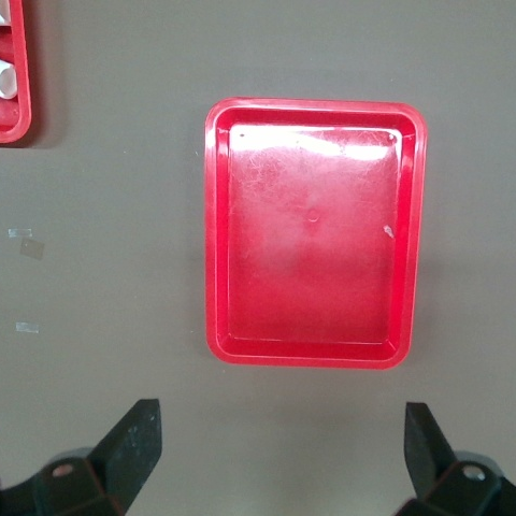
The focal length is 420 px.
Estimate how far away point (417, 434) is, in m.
0.129
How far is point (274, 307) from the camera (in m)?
0.558
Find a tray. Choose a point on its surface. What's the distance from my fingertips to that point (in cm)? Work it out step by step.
Where the fingertips would meet: pixel (287, 411), depth ≈ 16.4 cm
Tray: pixel (312, 258), depth ≈ 54.6 cm
Forward = object depth - fingertip depth = 54.6 - 16.4 = 38.2 cm
Right of the fingertips ≈ 0.8 cm
Down from the fingertips ≈ -6.1 cm
Straight-line distance = sqrt(forward^2 + right^2 + down^2) = sqrt(38.2^2 + 0.8^2 + (-6.1)^2) = 38.7 cm
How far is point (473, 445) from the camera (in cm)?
59.1
